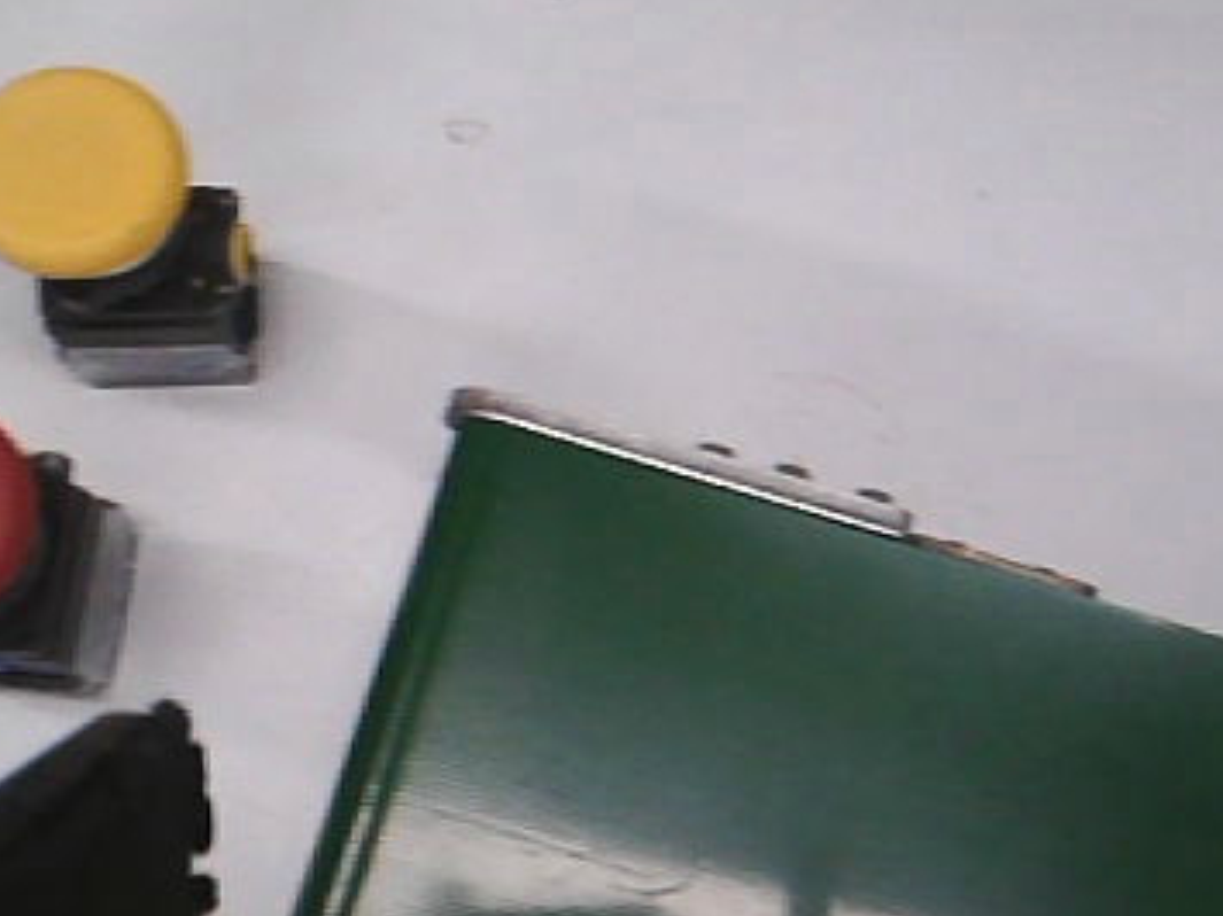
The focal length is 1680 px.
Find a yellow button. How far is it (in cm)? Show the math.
Pixel: (74, 173)
Edge pixels: (72, 70), (72, 277)
Apparent size = 277 - 70 = 207 px
Physical size ≈ 3.6 cm
Distance = focal length · physical size / apparent size = 1680 · 3.6 / 207 = 29.2 cm
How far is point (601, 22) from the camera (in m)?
0.384
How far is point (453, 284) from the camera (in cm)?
36.1
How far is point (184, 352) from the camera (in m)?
0.330
